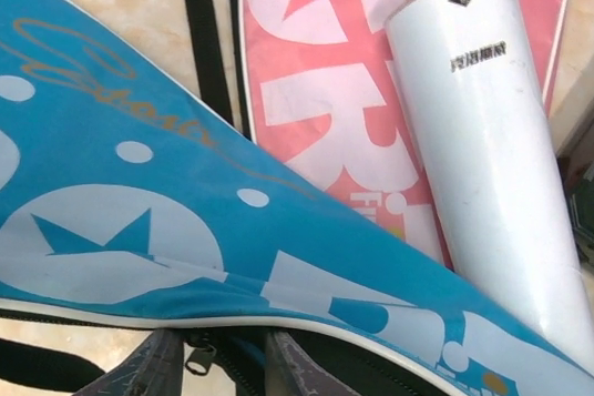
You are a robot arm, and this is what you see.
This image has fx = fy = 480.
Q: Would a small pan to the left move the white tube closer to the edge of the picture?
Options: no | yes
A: yes
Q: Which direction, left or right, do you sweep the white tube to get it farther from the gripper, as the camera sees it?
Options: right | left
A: right
